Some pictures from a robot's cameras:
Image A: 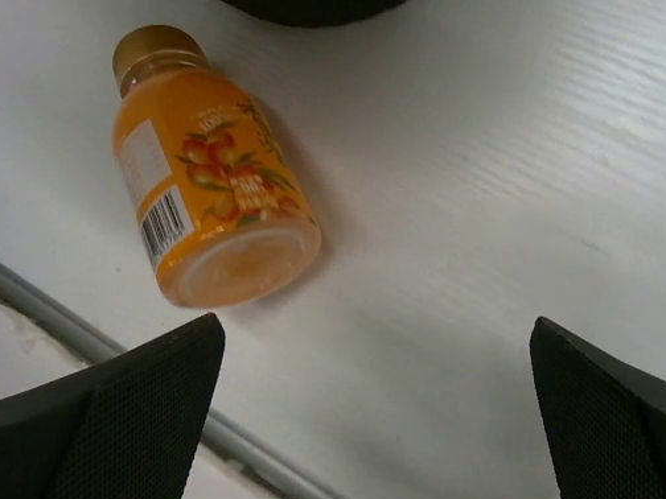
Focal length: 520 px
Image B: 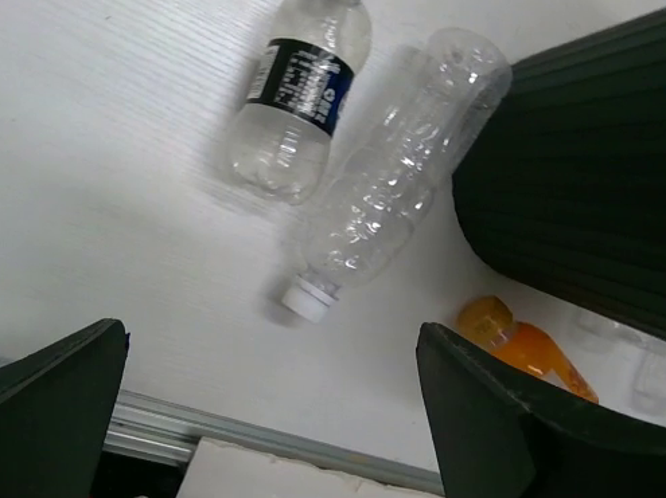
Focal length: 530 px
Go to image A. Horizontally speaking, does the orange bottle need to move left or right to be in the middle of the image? right
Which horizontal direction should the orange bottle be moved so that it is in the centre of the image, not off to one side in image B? left
